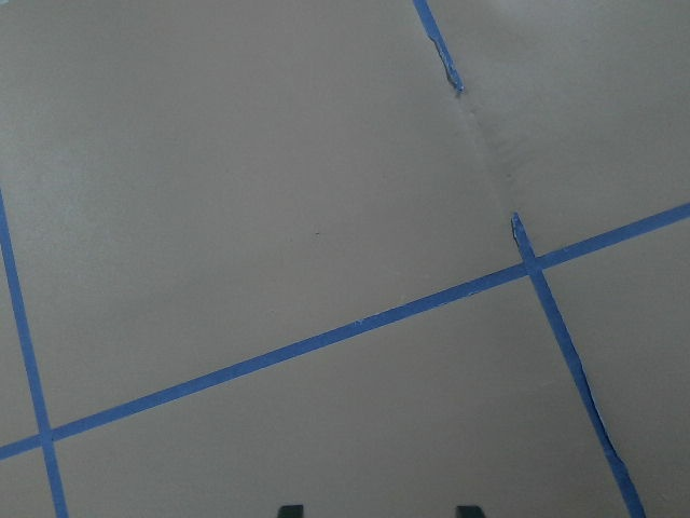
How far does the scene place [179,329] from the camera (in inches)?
15.80

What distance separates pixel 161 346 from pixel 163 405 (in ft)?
0.149

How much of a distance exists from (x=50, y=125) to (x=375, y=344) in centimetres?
35.0

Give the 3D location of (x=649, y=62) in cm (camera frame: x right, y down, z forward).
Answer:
(23.3, -15.3, 38.3)

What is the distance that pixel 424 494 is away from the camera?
35.7 cm

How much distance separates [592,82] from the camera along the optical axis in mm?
387

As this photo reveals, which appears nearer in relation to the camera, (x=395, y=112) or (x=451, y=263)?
(x=451, y=263)

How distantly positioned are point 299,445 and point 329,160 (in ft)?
0.730

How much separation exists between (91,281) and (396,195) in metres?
0.263

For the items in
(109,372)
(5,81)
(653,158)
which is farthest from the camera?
(5,81)

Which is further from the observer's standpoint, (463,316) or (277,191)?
(277,191)

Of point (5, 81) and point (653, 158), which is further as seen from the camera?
point (5, 81)

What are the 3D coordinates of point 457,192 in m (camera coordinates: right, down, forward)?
(0.087, -0.054, 0.388)

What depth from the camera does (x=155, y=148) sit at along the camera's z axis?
43.1 centimetres

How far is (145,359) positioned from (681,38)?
1.601 feet

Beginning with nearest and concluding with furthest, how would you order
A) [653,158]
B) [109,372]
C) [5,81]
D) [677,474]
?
[677,474] < [653,158] < [109,372] < [5,81]

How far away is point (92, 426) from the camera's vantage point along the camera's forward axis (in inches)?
15.70

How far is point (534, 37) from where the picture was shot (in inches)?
15.72

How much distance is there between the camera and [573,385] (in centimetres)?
35.4

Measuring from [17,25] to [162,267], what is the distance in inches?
11.31

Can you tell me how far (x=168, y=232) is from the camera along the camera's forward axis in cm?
41.6

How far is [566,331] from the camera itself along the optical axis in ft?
1.182

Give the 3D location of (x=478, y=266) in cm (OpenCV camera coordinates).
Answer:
(9.9, 0.3, 37.6)
